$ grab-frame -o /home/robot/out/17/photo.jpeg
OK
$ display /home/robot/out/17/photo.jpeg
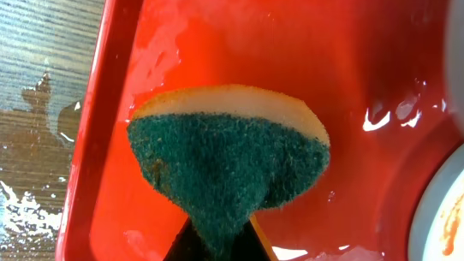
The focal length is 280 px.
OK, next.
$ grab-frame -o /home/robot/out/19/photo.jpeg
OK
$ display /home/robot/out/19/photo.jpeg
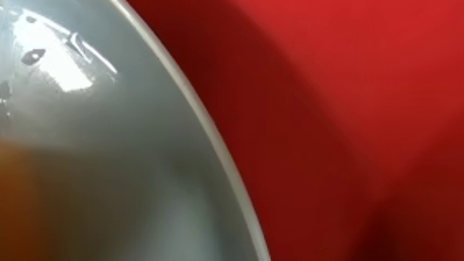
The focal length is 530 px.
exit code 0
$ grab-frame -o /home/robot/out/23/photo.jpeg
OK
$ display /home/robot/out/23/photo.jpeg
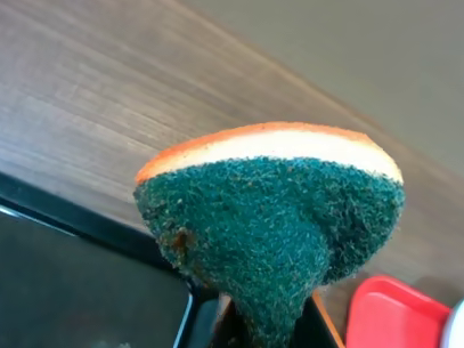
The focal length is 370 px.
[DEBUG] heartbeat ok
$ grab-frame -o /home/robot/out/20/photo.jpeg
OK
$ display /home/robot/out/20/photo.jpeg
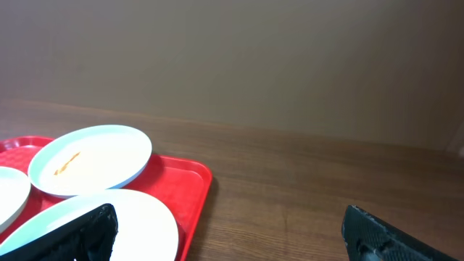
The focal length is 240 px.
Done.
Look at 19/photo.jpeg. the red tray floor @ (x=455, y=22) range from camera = 0.087 meters
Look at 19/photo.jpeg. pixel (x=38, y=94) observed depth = 0.112 meters
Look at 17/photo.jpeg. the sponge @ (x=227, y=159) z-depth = 0.071 meters
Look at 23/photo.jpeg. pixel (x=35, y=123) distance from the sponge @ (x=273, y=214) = 0.286 meters
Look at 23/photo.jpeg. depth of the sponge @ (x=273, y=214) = 0.073 meters
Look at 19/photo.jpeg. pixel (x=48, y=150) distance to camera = 0.111 meters
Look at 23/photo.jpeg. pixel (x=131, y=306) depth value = 0.274 meters
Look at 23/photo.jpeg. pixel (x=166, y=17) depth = 0.407 meters
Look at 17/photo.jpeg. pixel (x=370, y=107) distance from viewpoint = 0.180 meters
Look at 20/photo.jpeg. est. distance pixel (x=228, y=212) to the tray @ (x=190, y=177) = 0.098 meters
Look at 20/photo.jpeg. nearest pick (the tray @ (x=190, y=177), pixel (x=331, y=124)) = The tray @ (x=190, y=177)
